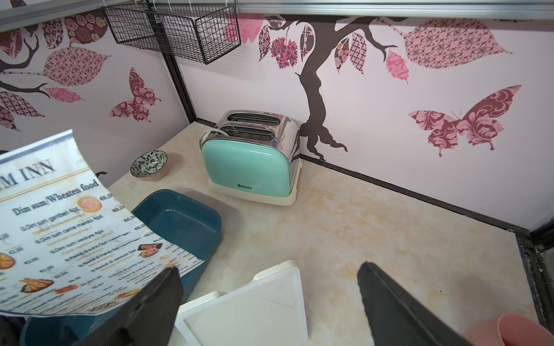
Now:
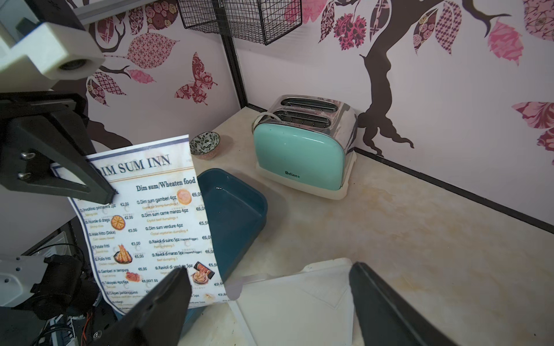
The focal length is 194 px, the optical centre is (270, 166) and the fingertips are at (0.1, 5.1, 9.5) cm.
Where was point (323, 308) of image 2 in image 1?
[280, 310]
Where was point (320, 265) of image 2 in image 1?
[268, 272]
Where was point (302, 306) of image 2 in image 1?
[257, 314]
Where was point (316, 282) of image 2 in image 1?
[276, 287]
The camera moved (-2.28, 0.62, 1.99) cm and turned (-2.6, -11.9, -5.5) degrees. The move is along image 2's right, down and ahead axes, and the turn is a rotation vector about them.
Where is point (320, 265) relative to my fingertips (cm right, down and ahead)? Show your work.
In image 1: (268, 272)
Lens distortion: small
Corrected for the turn = (268, 272) rotated by (2.6, 11.9, 5.5) degrees = (299, 263)
Disparity in x = 299 - 320 = -21 px
Pixels from centre = 299 - 270 = 29 px
Depth = (focal length * move right - pixels from centre * move ahead) / disparity = (194 * (-2.28) - 29 * 1.99) / (-21) = (-442.32 - 57.71) / (-21) = -500.03 / (-21) = 23.8 cm
Right of the camera ≈ 6.2 cm
Down from the camera ≈ 11.4 cm
From the fingertips = (right, down, depth) - fingertips = (6.2, 11.4, 23.8) - (0.1, 5.1, 9.5) = (6.1, 6.3, 14.3) cm
Would closing now pinch that exact spot? no
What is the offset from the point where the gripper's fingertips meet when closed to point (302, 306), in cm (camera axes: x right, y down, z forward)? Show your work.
In image 1: (257, 314)
Lens distortion: small
Corrected for the turn = (257, 314) rotated by (2.6, 11.9, 5.5) degrees = (284, 301)
Disparity in x = 284 - 302 = -18 px
Pixels from centre = 284 - 270 = 14 px
Depth = (focal length * move right - pixels from centre * move ahead) / disparity = (194 * (-2.28) - 14 * 1.99) / (-18) = (-442.32 - 27.86) / (-18) = -470.18 / (-18) = 26.1 cm
Right of the camera ≈ 4.4 cm
Down from the camera ≈ 17.6 cm
From the fingertips = (right, down, depth) - fingertips = (4.4, 17.6, 26.1) - (0.1, 5.1, 9.5) = (4.3, 12.5, 16.6) cm
Would closing now pinch that exact spot? no
